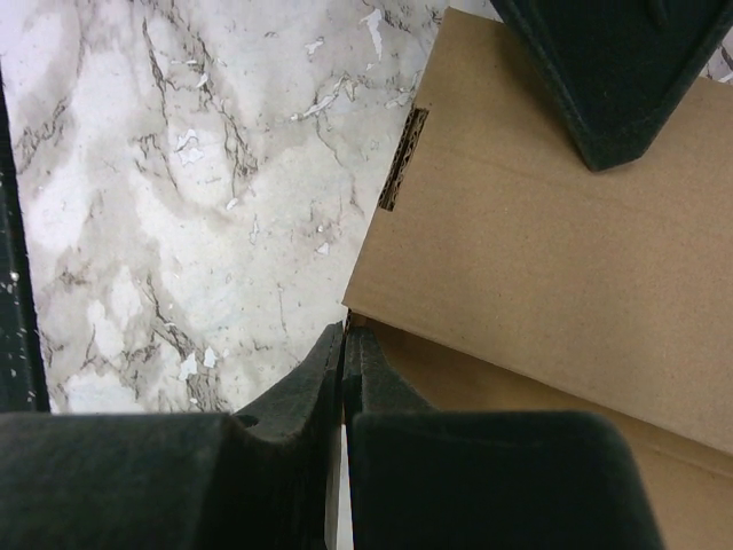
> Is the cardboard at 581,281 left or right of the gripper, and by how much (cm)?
Roughly 6.2 cm to the right for the cardboard at 581,281.
